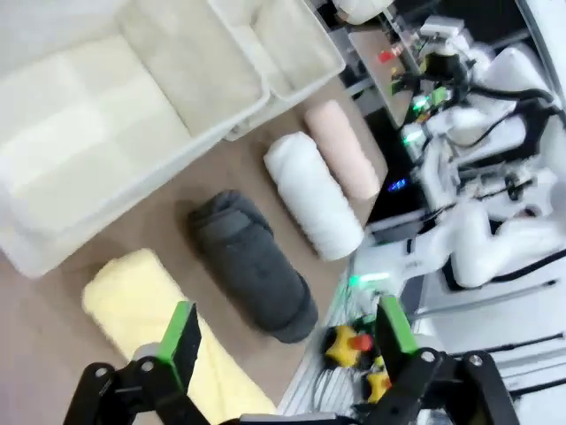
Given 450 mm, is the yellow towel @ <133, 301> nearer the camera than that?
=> yes
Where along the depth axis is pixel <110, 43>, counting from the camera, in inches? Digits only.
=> 12.9
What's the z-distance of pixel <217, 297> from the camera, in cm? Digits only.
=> 37.2
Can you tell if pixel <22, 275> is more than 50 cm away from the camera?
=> no
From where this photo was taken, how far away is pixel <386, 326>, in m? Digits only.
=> 0.123
